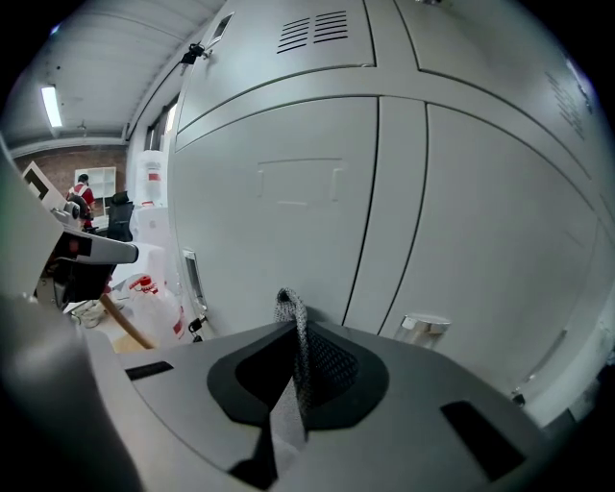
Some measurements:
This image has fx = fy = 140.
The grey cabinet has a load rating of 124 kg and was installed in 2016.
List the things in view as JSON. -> ["grey metal cabinet", "cabinet doors", "metal handles", "air vents", "grey woven strap", "white plastic containers", "person", "black chair", "ceiling light"]
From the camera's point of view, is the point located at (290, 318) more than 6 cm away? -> yes
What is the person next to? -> A black chair
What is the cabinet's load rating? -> The cabinet's load rating is 124 kg.
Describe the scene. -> A wide-angle view shows a large pale grey metal cabinet with several doors, vents and handles. A grey device with a dark recess and a woven strap is in the foreground. On the left, white plastic containers and a person in red and white stand further back in a room with a ceiling light.
